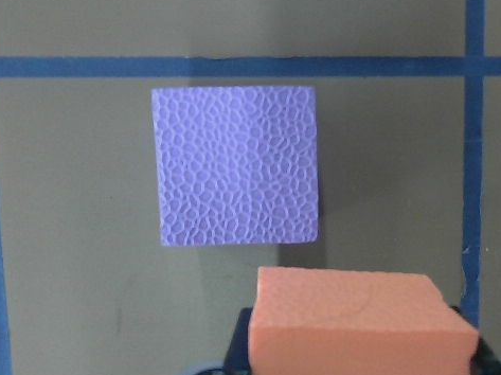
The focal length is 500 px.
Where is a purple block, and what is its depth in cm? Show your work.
Pixel: (236, 148)
Edges: (157, 167), (316, 163)
Span in the image = √((316 − 157)² + (167 − 163)²) = 159 px
Real span ≈ 5.6 cm
Distance from the camera = focal length × real span / span in the image = 500 × 5.6 / 159 = 17.6 cm
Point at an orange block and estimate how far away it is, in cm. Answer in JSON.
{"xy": [361, 355], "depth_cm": 11.5}
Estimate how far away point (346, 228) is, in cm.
24.9
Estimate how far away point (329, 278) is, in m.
0.15
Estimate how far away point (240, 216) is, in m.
0.18
